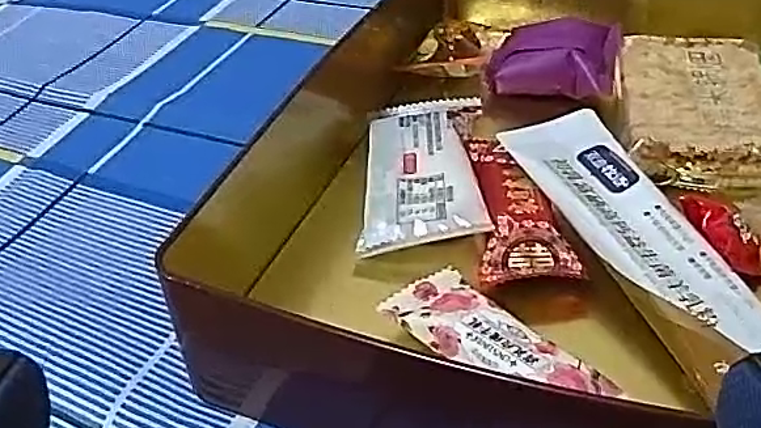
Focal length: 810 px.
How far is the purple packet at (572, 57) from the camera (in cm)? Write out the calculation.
Physical size ≈ 5.8 cm
Edges: (493, 54), (616, 60)
Apparent size = √((616 − 493)² + (60 − 54)²) = 123 px
Depth = focal length × physical size / apparent size = 810 × 5.8 / 123 = 38.2 cm
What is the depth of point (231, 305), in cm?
20.1
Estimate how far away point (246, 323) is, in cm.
20.2
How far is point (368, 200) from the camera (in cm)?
30.3
